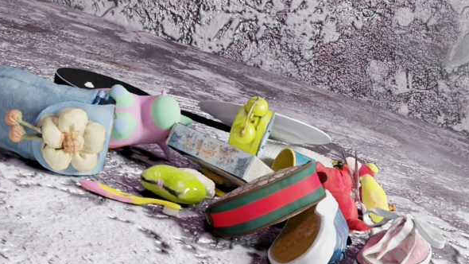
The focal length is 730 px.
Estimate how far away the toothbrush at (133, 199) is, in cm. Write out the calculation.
Edges: (77, 183), (179, 211)
Physical span parallel to the image plane ~ 13.6 cm
Span in pixels = sqrt((179 - 77)**2 + (211 - 183)**2) = 106 px
Distance from the camera = focal length * physical span / span in pixels = 730 * 13.6 / 106 = 93.7 cm
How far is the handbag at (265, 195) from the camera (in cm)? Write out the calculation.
Edges: (208, 225), (319, 178)
Physical span parallel to the image plane ~ 15.9 cm
Span in pixels = sqrt((319 - 208)**2 + (225 - 178)**2) = 121 px
Distance from the camera = focal length * physical span / span in pixels = 730 * 15.9 / 121 = 95.9 cm
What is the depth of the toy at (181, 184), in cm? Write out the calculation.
Edges: (139, 178), (214, 191)
Physical span parallel to the image plane ~ 10.6 cm
Span in pixels = sqrt((214 - 139)**2 + (191 - 178)**2) = 76 px
Distance from the camera = focal length * physical span / span in pixels = 730 * 10.6 / 76 = 101.8 cm
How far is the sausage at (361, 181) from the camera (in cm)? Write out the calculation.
Edges: (334, 162), (393, 208)
Physical span parallel to the image plane ~ 13.7 cm
Span in pixels = sqrt((393 - 334)**2 + (208 - 162)**2) = 75 px
Distance from the camera = focal length * physical span / span in pixels = 730 * 13.7 / 75 = 133.3 cm
